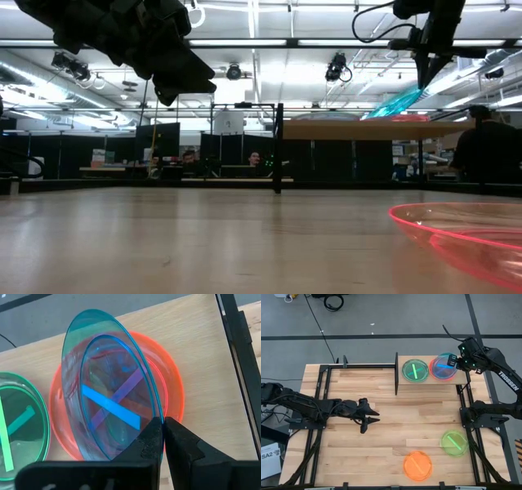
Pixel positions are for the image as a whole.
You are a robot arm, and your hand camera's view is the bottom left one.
Within 1.3 in, is the end effector aimed at the pink plate located at (x=175, y=384)? Yep
From the camera, how far is the pink plate located at (x=175, y=384)? 7.5 in
